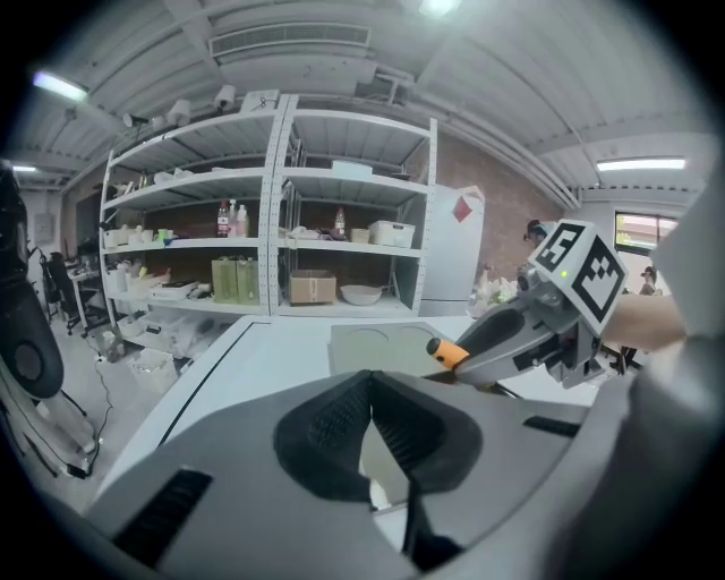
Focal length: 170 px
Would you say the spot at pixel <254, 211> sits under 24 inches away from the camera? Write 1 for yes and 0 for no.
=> 0
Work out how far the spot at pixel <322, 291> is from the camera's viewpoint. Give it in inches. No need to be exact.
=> 42 inches
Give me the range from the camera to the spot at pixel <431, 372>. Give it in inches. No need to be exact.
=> 9 inches
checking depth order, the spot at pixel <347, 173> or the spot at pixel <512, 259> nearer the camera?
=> the spot at pixel <347, 173>
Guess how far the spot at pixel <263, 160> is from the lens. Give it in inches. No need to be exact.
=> 49 inches
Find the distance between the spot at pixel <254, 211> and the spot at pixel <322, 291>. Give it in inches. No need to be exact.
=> 43 inches
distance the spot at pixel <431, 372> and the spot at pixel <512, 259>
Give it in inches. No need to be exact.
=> 113 inches
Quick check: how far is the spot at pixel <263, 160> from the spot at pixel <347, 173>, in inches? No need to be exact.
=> 42 inches
